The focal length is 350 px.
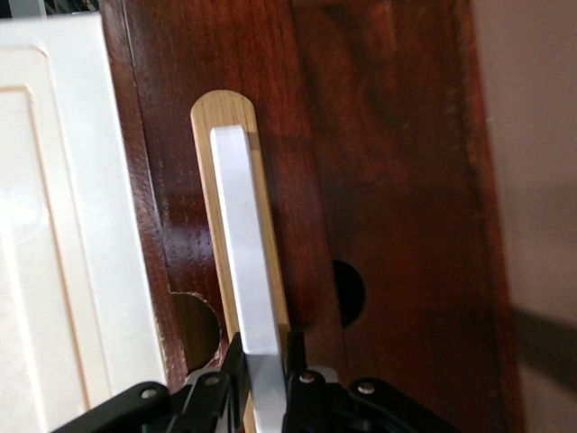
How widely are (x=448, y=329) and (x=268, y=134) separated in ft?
0.49

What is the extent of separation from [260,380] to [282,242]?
6.7 centimetres

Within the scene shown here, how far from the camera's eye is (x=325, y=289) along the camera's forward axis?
18.1 cm

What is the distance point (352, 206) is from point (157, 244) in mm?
104

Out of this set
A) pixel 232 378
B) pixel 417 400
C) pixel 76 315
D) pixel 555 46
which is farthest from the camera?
pixel 417 400

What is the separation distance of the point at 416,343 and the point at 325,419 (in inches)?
5.02

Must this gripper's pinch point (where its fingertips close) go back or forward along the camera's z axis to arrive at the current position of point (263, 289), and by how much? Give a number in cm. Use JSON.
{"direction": "back", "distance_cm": 2.0}

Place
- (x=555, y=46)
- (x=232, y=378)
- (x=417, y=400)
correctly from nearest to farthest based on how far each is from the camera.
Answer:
(x=232, y=378) → (x=555, y=46) → (x=417, y=400)

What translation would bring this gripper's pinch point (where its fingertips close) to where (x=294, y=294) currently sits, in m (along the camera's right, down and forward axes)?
(0.014, -0.015, 0.017)

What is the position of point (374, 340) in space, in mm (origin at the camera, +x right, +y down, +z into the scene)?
(47, 67, 195)

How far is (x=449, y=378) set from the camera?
20.3 cm

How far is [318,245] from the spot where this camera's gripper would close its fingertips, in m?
0.05

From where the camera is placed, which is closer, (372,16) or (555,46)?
(555,46)

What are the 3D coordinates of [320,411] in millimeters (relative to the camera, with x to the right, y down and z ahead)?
(8, 50, 92)

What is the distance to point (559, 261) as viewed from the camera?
17.0cm

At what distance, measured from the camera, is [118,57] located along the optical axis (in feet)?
0.56

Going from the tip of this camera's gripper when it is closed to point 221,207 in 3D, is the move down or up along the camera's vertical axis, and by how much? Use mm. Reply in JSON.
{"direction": "up", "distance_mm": 58}

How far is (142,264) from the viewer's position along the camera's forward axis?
7.07 inches

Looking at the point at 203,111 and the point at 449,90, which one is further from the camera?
the point at 449,90

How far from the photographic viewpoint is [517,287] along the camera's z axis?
7.79 inches

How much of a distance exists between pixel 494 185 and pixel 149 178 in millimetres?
187

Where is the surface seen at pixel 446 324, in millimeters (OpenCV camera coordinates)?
(89, 59, 199)

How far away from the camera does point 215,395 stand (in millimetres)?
106

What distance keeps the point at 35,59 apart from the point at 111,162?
6.0 centimetres

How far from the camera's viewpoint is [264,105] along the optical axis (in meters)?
0.18

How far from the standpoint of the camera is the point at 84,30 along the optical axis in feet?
0.56

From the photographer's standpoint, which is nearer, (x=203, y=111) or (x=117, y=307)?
(x=203, y=111)
